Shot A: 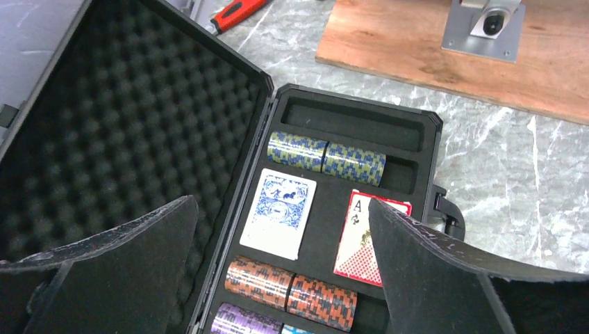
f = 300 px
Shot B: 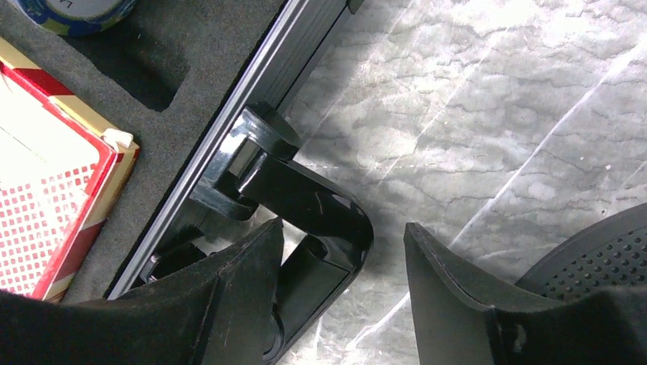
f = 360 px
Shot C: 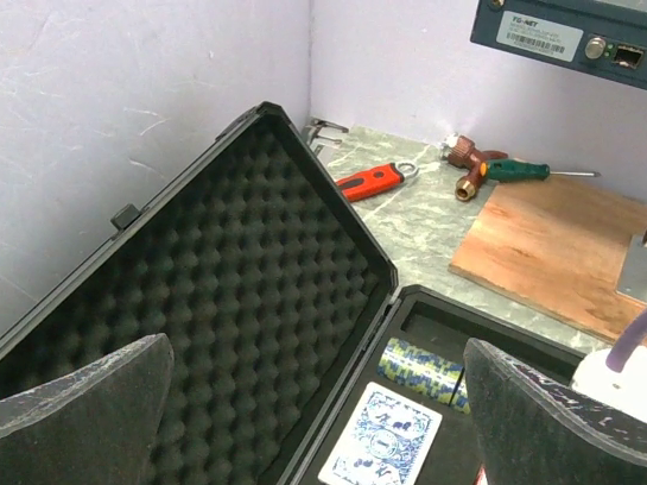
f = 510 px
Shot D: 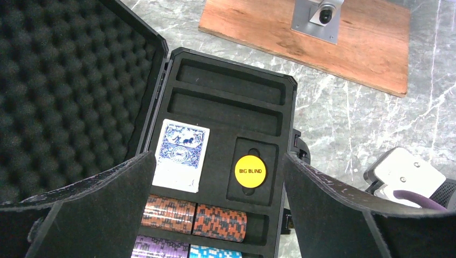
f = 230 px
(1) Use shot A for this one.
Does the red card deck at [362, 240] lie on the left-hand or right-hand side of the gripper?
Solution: right
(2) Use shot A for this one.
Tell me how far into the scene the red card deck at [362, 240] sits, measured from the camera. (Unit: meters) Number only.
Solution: 0.317
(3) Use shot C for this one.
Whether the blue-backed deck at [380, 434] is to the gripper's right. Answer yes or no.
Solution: Yes.
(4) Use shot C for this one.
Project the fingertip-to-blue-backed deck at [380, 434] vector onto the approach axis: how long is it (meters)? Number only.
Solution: 0.085
